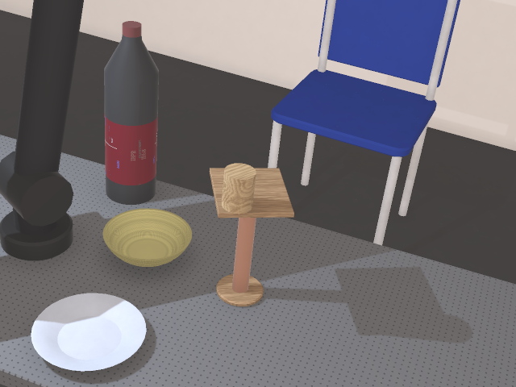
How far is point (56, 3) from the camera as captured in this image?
3.360 ft

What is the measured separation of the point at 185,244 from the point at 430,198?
1.842m

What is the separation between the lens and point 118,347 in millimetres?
1042

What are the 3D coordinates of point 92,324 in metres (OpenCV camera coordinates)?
(-0.231, 0.183, 1.076)

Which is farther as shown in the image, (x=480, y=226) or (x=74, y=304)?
(x=480, y=226)

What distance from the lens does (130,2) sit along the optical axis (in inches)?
146.71

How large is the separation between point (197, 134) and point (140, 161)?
6.070 feet

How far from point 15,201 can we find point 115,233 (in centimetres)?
17.0

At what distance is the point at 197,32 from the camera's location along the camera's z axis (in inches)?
143.66

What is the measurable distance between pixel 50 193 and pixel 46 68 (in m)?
0.192

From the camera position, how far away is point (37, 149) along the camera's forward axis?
1.114 metres

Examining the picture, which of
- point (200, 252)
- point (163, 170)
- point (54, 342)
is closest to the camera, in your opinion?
point (54, 342)

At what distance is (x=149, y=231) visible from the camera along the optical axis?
1262mm

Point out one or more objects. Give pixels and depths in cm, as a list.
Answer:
- cylinder [239,188]: 99.6 cm
- bottle [131,119]: 124.9 cm

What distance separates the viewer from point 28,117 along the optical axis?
1.096 meters

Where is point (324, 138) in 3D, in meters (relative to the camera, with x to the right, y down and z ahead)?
(0.277, -0.230, 3.212)

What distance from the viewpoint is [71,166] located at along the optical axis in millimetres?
1426

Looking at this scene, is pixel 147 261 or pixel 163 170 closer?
pixel 147 261
